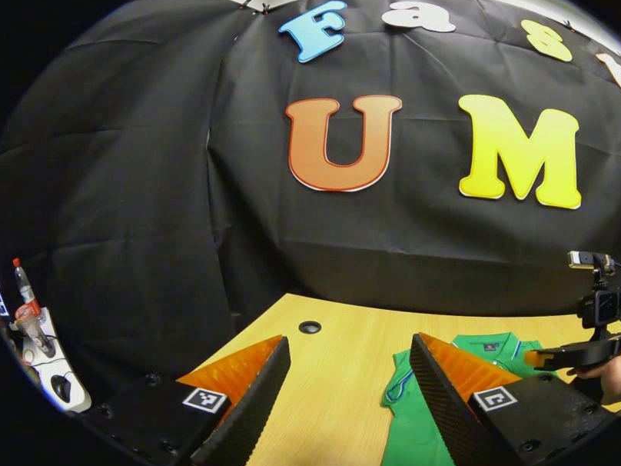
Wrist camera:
Prompt: I need the actual distance from pixel (173,272) to pixel (160,278), not the on-screen one.
Response: Roughly 45 mm.

Prompt: What's the camera-distance offset of pixel (173,272) beyond pixel (479,237)?
Response: 143 mm, approximately.

Prompt: What's the distance to the table at (330,397) from the camera position?
Response: Estimated at 291 mm.

Prompt: Looking at this photo, what's the depth of pixel (160,278)?
Response: Looks like 559 mm.

Prompt: Which one's nearer, pixel (443,273) or pixel (340,406)?
Response: It's pixel (340,406).

Prompt: Straight-line distance, pixel (479,237) to the table at (330,397)?
Response: Around 469 mm, point to point.

Prompt: How far off is pixel (453,395) from whoever took this picture?
Response: I'd estimate 63 mm.

